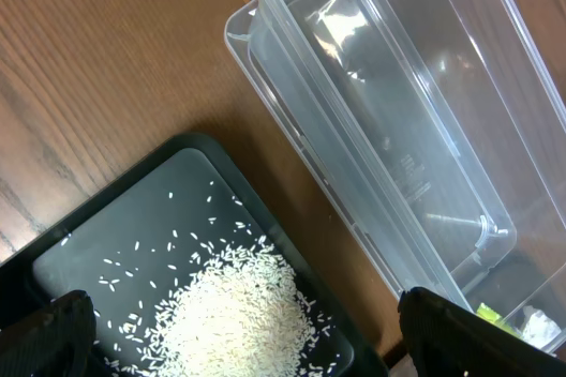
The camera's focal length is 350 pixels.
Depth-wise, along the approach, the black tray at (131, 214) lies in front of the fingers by 0.162 m.
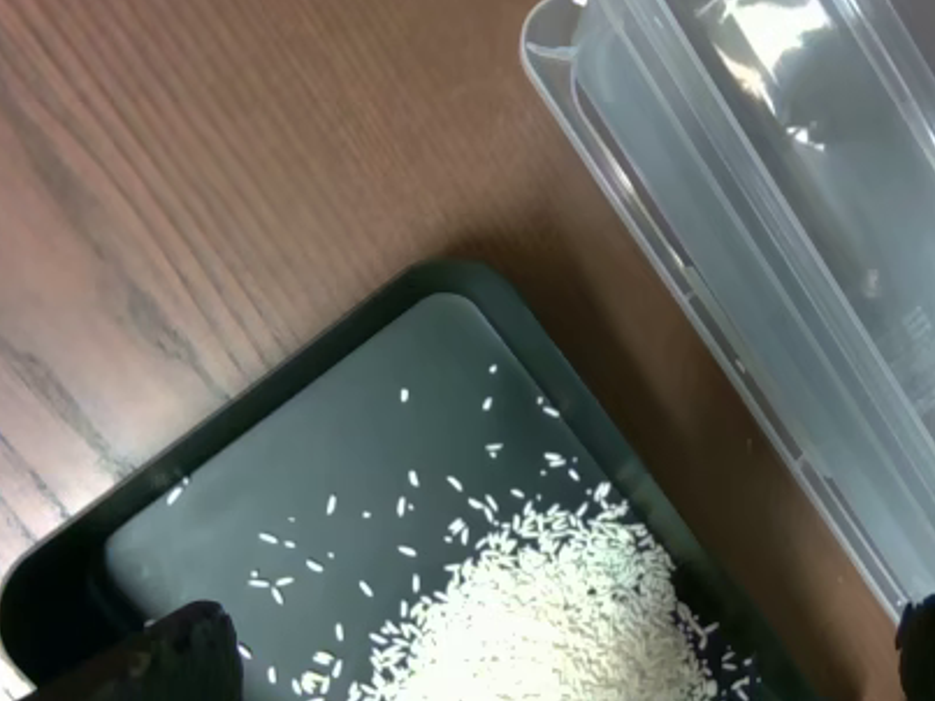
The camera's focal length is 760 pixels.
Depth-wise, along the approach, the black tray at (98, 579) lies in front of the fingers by 0.130 m.
